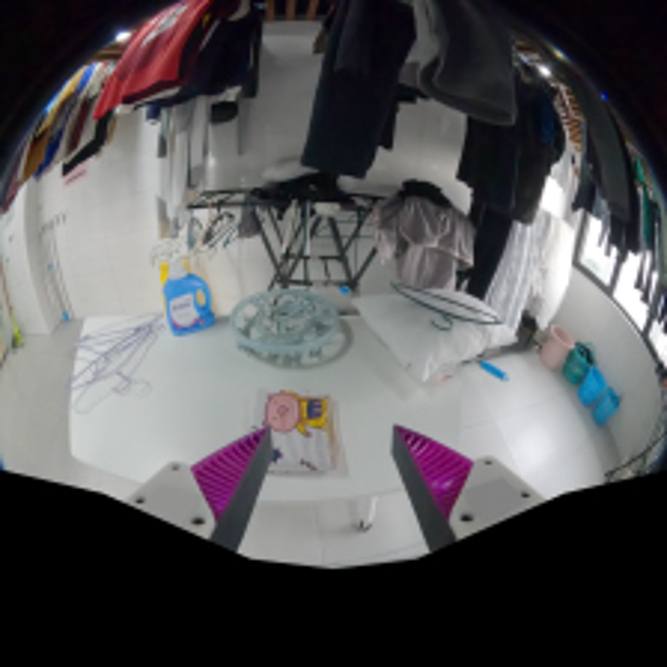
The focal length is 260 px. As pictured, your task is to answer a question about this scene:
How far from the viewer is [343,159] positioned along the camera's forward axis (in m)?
0.41

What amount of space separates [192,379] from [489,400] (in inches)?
77.76

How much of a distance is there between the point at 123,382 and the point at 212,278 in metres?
1.48

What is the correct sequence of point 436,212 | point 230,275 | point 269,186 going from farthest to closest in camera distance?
point 230,275 > point 269,186 > point 436,212

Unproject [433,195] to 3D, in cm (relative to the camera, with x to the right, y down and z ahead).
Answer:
(55.6, -77.0, 123.8)

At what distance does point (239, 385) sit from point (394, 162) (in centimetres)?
171.2

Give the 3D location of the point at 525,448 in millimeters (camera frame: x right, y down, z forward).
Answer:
(1372, 828, 1331)

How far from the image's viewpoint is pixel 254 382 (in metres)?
0.62

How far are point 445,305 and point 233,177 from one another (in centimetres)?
149.8

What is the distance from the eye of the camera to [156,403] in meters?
0.51

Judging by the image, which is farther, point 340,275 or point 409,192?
point 340,275

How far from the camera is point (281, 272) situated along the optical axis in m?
1.38

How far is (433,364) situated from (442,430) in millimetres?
167

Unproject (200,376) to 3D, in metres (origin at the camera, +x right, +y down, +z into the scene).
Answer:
(-0.342, 0.113, 0.603)

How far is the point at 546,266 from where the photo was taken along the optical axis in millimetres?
1590

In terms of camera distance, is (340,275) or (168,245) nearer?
(168,245)

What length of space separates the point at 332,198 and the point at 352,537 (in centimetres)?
165.0

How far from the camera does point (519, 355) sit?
2251mm

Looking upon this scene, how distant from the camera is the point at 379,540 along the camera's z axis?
905 millimetres

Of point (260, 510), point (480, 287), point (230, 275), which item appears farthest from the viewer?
point (230, 275)

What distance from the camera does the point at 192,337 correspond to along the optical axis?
722 mm

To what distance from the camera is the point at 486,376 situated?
1.94 metres

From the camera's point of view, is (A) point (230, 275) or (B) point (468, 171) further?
(A) point (230, 275)
